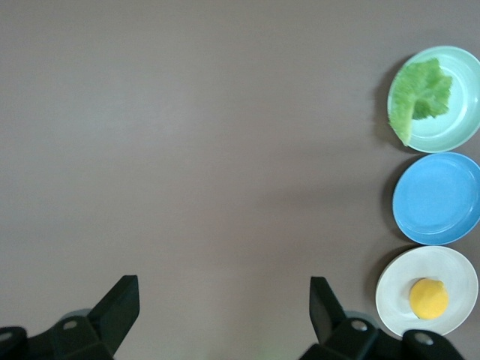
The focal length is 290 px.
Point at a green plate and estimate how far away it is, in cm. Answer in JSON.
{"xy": [458, 124], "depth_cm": 58.4}
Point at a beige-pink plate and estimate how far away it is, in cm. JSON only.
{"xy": [396, 289], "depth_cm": 64.0}
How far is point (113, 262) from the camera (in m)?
0.621
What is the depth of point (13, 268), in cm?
61.7
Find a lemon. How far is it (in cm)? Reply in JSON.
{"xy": [429, 298], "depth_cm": 61.0}
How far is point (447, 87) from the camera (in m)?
0.553
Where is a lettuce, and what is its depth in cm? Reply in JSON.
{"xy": [421, 94], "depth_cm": 54.7}
